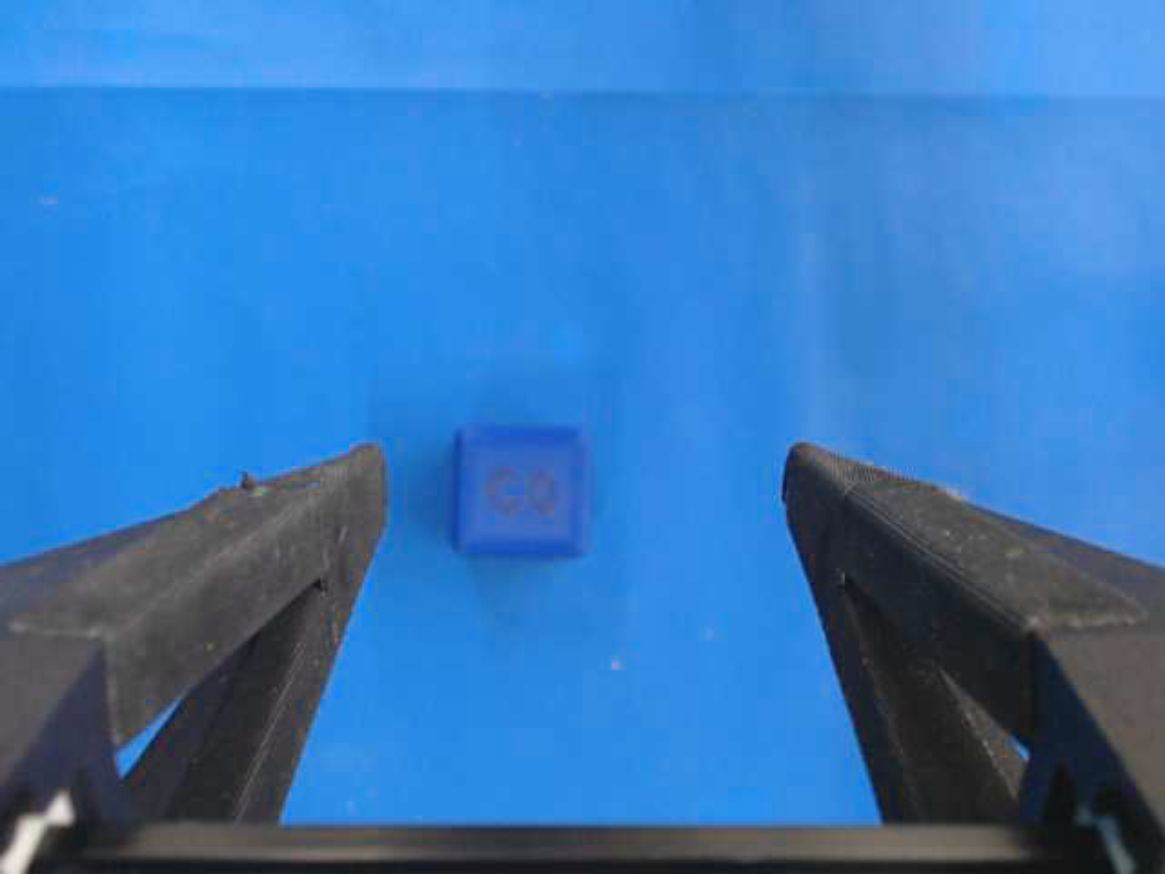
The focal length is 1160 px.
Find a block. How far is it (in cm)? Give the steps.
Position in the image: (521, 490)
Edges: (453, 488), (586, 492)
Size in the image = sqrt((586 - 453)^2 + (492 - 488)^2) = 133 px
True size: about 3.8 cm
Depth = focal length * true size / size in the image = 1160 * 3.8 / 133 = 33.1 cm
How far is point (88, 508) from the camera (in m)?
0.37
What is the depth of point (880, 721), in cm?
13.0
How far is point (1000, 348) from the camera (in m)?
0.39
